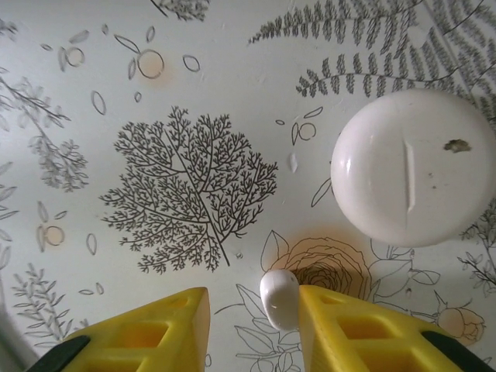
right shift needed to reach the white domed pebble-like case at (411,166)?
Answer: Yes
How far does the camera sit from the white domed pebble-like case at (411,166)?
Answer: The estimated depth of the white domed pebble-like case at (411,166) from the camera is 8.5 cm.
In the camera on the hand, the white domed pebble-like case at (411,166) is how much up or down from the gripper center line?
Answer: The vertical component of the white domed pebble-like case at (411,166)'s offset from the gripper axis, in the wrist image, is 4.1 cm up.
